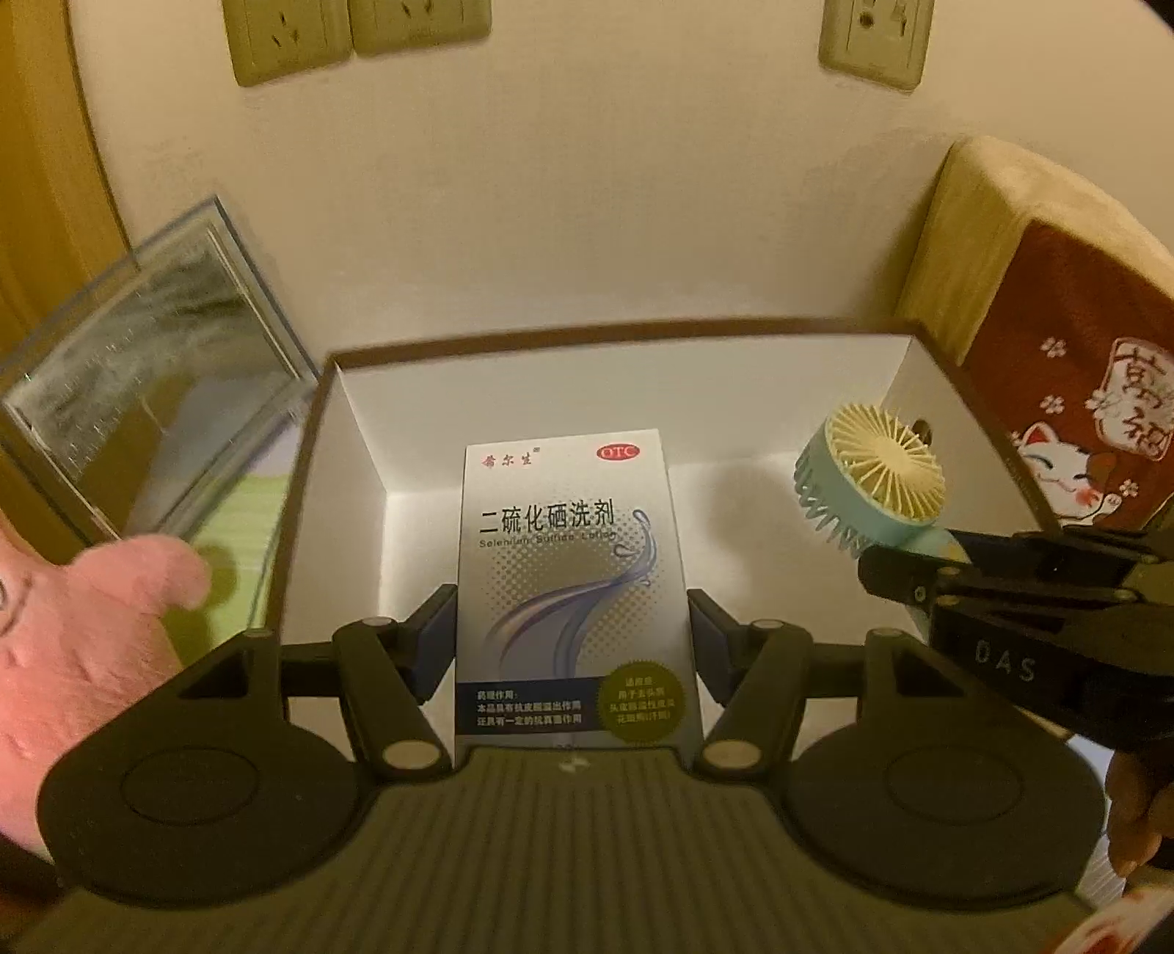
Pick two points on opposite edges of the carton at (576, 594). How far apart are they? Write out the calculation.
True size: about 6.1 cm
Opposite edges: (458, 594), (686, 594)
Size in the image = 686 - 458 = 228 px
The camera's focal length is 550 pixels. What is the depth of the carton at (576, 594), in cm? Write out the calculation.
Depth = focal length * true size / size in the image = 550 * 6.1 / 228 = 14.7 cm
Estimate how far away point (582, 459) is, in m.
0.166
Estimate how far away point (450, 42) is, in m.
0.253
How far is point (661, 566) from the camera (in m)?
0.144
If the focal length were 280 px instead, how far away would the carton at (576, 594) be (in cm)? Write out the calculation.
Depth = focal length * true size / size in the image = 280 * 6.1 / 228 = 7.5 cm
